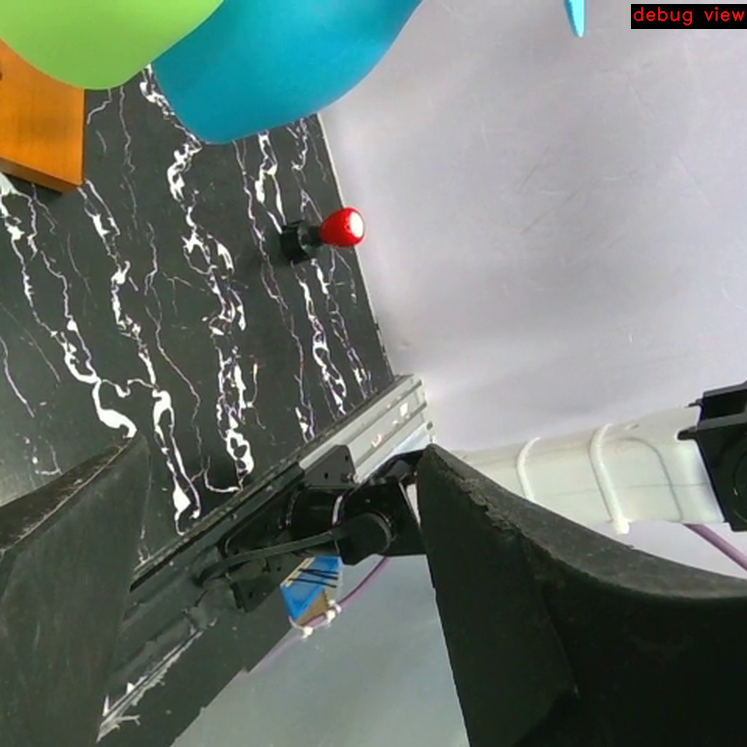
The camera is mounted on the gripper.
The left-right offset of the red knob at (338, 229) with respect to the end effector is 4.6 cm right.
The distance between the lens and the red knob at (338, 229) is 56.7 cm.
